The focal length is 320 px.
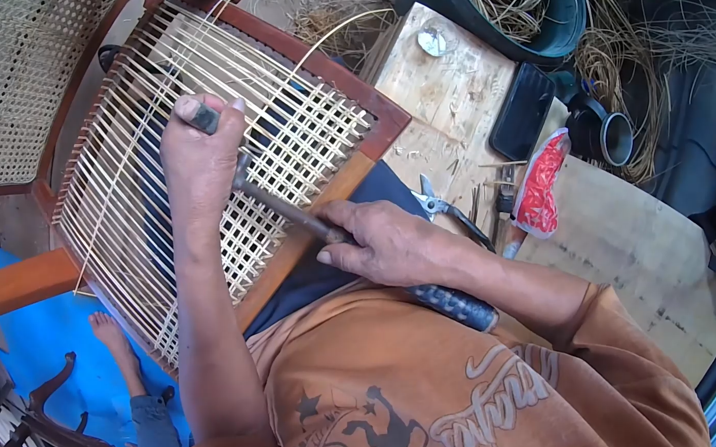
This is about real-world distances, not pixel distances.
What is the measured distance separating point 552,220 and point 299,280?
39.3 centimetres

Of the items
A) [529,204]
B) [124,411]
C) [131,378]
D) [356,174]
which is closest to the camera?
[356,174]

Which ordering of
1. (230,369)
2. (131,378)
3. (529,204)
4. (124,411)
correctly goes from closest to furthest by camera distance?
(230,369), (529,204), (131,378), (124,411)

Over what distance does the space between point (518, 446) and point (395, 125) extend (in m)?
0.305

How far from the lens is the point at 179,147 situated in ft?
0.701

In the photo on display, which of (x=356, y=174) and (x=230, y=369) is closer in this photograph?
(x=230, y=369)

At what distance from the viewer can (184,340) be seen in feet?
0.752

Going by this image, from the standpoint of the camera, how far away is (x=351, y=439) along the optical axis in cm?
19.2

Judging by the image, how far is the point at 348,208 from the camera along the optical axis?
0.868ft

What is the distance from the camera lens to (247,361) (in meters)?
0.260

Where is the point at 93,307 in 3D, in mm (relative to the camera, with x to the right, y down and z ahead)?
(-765, 237, 653)

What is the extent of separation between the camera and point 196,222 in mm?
223

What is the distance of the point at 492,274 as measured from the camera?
24.4 cm

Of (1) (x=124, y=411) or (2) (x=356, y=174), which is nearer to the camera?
(2) (x=356, y=174)

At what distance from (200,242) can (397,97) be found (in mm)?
319

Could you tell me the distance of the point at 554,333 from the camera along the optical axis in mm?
262

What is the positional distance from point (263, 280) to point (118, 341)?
2.550ft

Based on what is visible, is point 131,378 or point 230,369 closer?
point 230,369

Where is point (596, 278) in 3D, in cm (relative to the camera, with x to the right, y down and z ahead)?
(35.6, 7.6, 36.6)

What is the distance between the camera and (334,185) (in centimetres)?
33.1

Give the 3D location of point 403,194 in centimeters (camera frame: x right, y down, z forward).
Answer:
(5.7, -3.7, 39.2)

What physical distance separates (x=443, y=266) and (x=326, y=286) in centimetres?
17.0

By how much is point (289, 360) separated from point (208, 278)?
13.3 centimetres
